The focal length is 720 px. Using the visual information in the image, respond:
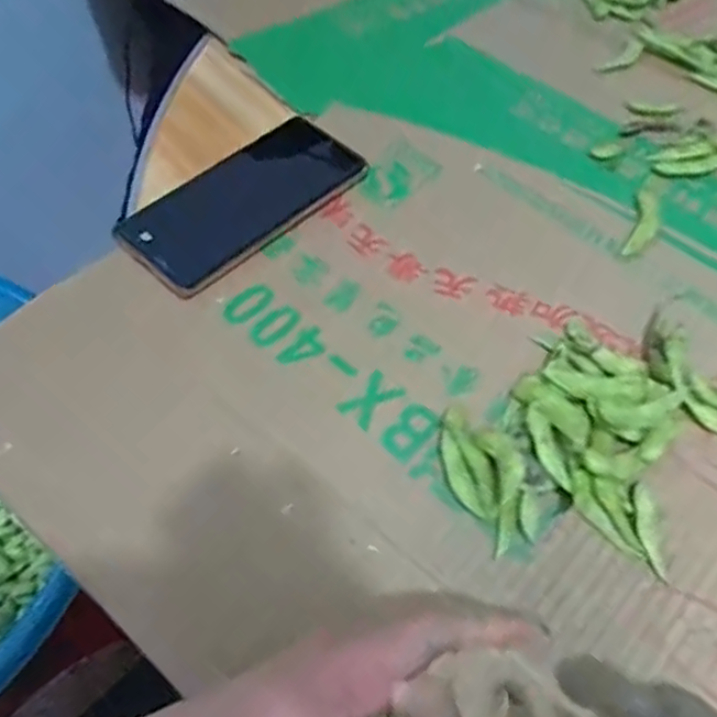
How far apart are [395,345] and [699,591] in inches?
8.06

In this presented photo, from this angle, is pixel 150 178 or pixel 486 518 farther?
pixel 150 178

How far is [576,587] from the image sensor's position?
35.4 centimetres

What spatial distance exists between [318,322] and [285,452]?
3.38 inches

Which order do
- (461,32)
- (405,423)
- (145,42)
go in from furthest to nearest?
(145,42) > (461,32) > (405,423)

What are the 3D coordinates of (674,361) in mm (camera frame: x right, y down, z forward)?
(183, 2, 419)

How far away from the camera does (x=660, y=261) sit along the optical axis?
46.9 cm

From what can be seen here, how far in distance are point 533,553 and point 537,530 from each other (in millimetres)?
13

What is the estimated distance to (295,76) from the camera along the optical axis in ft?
1.938

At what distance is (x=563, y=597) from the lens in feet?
1.151

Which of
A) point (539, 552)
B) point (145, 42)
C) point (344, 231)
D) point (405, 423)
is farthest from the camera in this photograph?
point (145, 42)

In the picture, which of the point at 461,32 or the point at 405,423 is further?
the point at 461,32

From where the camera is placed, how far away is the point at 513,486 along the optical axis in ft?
1.184

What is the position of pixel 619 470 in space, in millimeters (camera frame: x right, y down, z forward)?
(132, 57, 365)

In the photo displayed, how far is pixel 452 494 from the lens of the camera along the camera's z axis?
37.4 cm

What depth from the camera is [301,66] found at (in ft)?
1.945

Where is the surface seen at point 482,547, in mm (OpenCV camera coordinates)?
(62, 95, 360)

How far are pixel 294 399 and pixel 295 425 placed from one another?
0.053 ft

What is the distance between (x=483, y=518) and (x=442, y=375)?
0.290 feet

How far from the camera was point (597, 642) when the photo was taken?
34.1 centimetres

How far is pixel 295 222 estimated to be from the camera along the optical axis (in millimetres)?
473

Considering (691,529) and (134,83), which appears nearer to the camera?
(691,529)

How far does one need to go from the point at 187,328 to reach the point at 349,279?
10.3 centimetres
